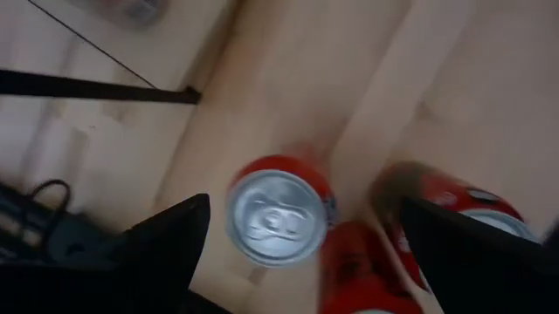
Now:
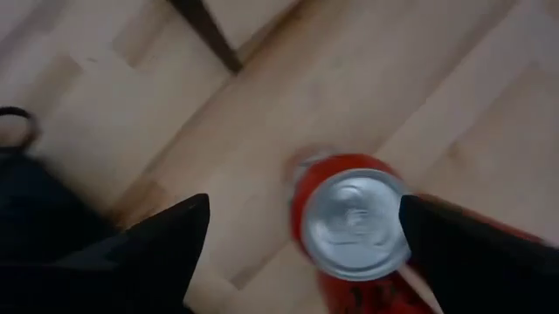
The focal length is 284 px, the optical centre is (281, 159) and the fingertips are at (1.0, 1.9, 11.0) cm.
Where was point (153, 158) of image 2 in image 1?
[157, 188]
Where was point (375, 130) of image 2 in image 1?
[338, 108]
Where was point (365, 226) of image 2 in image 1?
[280, 220]
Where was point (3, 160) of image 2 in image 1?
[54, 220]
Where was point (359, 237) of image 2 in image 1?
[275, 232]
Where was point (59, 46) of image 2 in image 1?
[68, 125]
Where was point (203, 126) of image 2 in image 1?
[187, 154]
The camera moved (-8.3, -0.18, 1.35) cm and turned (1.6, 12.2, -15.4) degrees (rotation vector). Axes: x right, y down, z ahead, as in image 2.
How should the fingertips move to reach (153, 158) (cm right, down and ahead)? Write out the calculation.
Same point in image 1: (157, 188)
Lens distortion: small
Corrected for the turn = (157, 188) rotated by (-1.6, -12.2, 15.4) degrees = (72, 153)
Disparity in x = 72 - 153 = -81 px
Pixels from centre = 72 - 281 = -209 px
Depth = (focal length * move right - pixels from centre * move ahead) / disparity = (284 * (-8.3) - (-209) * 1.35) / (-81) = (-2357.2 - (-282.15)) / (-81) = -2075.05 / (-81) = 25.6 cm
Right of the camera = (x - centre x) * depth / focal length = (153 - 281) * 25.6 / 284 = -11.5 cm
Down from the camera = (y - centre y) * depth / focal length = (158 - 159) * 25.6 / 284 = -0.1 cm
From the fingertips = (right, down, depth) - fingertips = (-11.5, -0.1, 25.6) - (1.0, 1.9, 11.0) = (-12.5, -2.0, 14.6) cm
Would the fingertips close on that exact spot? no
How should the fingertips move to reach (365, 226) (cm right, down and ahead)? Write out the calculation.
Same point in image 1: (280, 220)
Lens distortion: small
Corrected for the turn = (280, 220) rotated by (-1.6, -12.2, 15.4) degrees = (201, 219)
Disparity in x = 201 - 365 = -164 px
Pixels from centre = 201 - 281 = -80 px
Depth = (focal length * move right - pixels from centre * move ahead) / disparity = (284 * (-8.3) - (-80) * 1.35) / (-164) = (-2357.2 - (-108)) / (-164) = -2249.2 / (-164) = 13.7 cm
Right of the camera = (x - centre x) * depth / focal length = (365 - 281) * 13.7 / 284 = 4.1 cm
Down from the camera = (y - centre y) * depth / focal length = (226 - 159) * 13.7 / 284 = 3.2 cm
From the fingertips = (right, down, depth) - fingertips = (4.1, 3.2, 13.7) - (1.0, 1.9, 11.0) = (3.1, 1.3, 2.7) cm
Would the fingertips close on that exact spot? no
